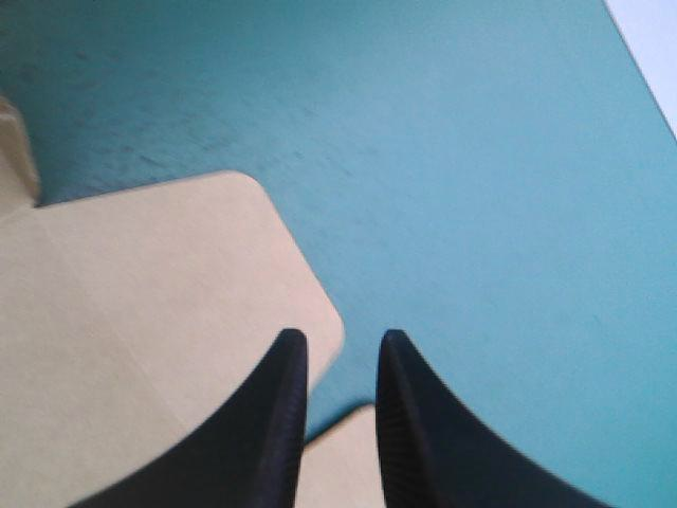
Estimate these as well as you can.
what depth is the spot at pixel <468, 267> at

12.4 in.

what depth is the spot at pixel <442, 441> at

3.0 in.

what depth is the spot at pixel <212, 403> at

8.3 in.

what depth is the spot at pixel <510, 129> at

13.4 in.

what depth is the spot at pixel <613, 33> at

14.9 in.

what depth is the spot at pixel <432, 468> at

2.7 in.

